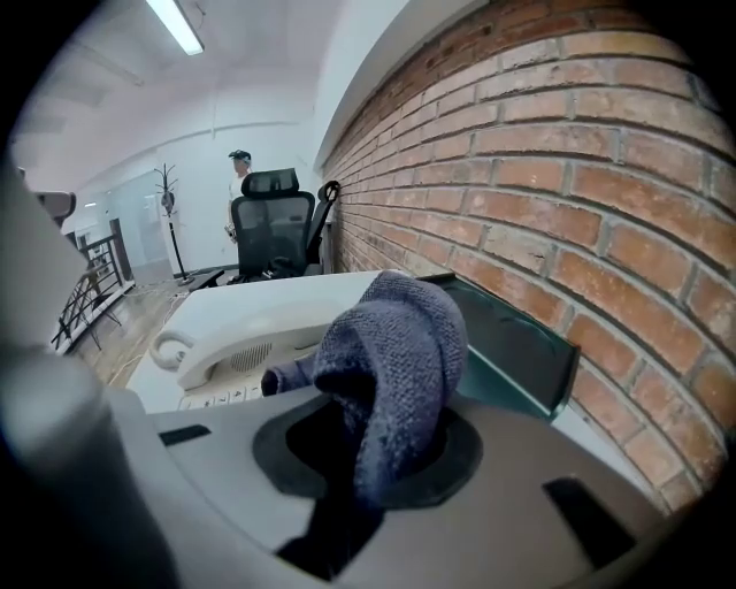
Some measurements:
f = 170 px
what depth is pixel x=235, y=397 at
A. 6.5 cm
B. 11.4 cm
B. 11.4 cm

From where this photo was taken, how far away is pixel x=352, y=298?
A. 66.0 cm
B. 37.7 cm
B. 37.7 cm

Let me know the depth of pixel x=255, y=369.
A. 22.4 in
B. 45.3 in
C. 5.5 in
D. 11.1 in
C. 5.5 in

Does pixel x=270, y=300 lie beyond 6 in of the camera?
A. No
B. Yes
B. Yes

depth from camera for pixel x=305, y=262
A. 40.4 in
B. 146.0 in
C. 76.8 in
A. 40.4 in

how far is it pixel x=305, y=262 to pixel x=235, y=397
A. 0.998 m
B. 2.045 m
A. 0.998 m

